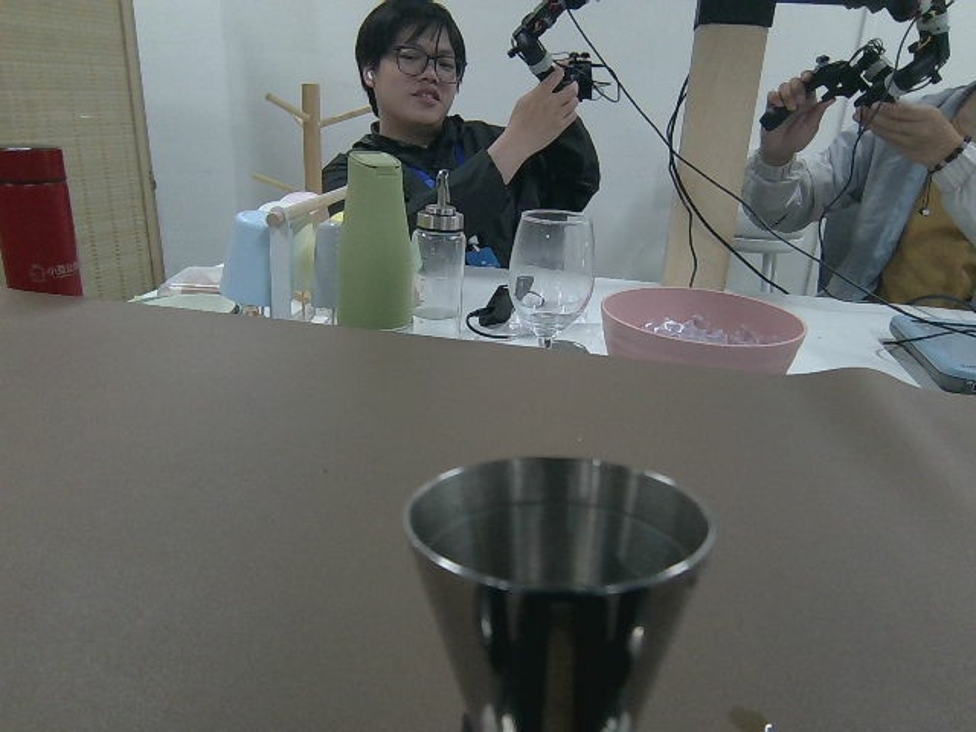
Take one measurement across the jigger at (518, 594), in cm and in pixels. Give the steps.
Physical size ≈ 5.7 cm
Edge pixels: (427, 594), (687, 594)
Size in the image = 687 − 427 = 260 px
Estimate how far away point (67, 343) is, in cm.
52.3
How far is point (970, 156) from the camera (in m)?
1.024
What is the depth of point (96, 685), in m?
0.237
